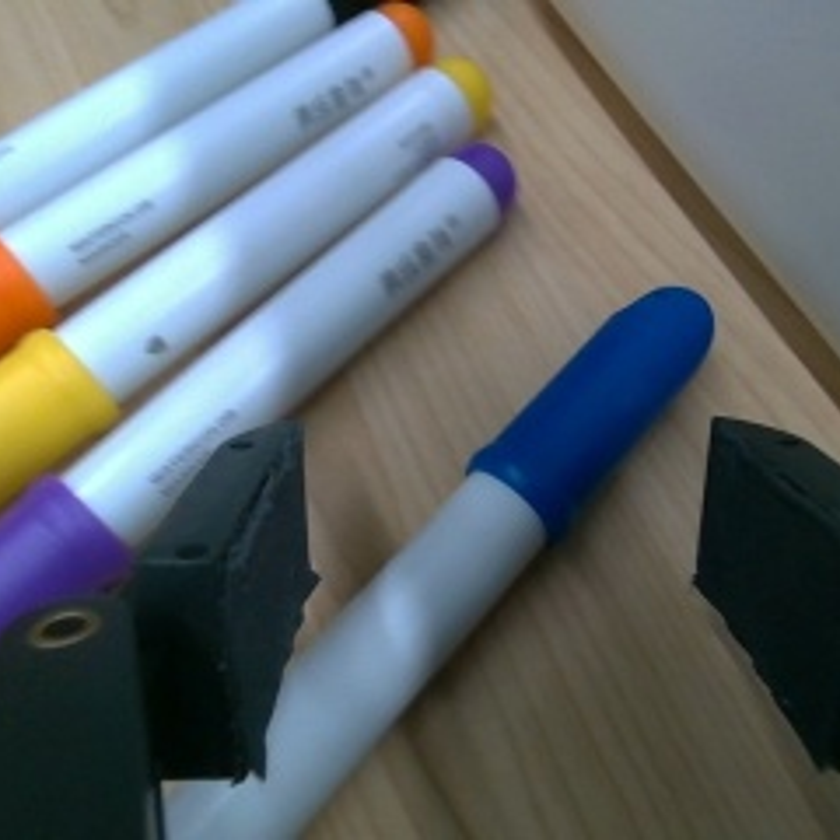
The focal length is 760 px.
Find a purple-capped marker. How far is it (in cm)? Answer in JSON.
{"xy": [50, 551], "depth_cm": 9.8}
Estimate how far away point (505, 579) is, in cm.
10.8
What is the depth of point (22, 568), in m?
0.097
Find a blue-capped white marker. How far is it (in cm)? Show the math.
Pixel: (355, 677)
Endpoints: (410, 544), (486, 611)
Apparent span = sqrt((486 - 410)^2 + (611 - 544)^2) = 101 px
Real span ≈ 1.4 cm
Distance = focal length * real span / apparent span = 760 * 1.4 / 101 = 10.5 cm
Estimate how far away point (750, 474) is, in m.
0.082
